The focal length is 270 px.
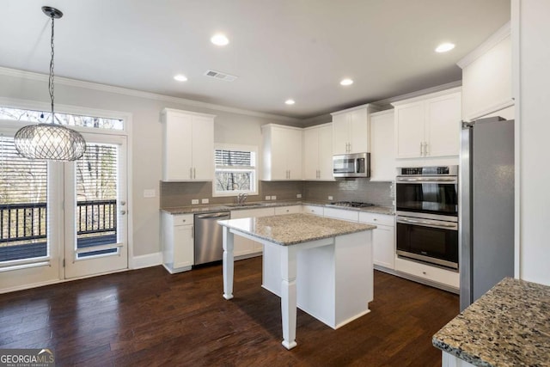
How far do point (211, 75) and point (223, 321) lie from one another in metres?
2.90

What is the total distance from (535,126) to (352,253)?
173cm

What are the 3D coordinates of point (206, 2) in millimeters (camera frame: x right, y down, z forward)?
(-520, -1380, 2043)

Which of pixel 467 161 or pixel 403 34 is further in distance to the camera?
pixel 403 34

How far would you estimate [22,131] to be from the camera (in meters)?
2.20

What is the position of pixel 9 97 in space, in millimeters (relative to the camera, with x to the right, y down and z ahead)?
(-3270, -1060, 3311)

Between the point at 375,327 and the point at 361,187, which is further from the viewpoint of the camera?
the point at 361,187

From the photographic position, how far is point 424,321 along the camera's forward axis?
262cm

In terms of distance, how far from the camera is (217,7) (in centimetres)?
210

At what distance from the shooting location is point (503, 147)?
1.64 m

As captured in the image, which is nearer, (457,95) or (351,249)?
(351,249)

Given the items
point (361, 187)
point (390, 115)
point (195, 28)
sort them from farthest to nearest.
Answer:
1. point (361, 187)
2. point (390, 115)
3. point (195, 28)

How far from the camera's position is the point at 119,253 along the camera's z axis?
405 cm

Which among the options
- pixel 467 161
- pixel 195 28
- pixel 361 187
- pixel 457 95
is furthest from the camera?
pixel 361 187

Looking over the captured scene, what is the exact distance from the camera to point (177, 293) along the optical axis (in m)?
3.31

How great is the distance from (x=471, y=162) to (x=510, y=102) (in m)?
0.88

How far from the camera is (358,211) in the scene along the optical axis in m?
4.26

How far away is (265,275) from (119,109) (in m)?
3.23

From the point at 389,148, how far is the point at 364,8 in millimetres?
2518

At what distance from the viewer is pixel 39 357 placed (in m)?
2.15

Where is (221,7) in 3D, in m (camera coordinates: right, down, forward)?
(-0.42, -1.38, 2.10)

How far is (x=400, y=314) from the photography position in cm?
277

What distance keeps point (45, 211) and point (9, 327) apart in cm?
147
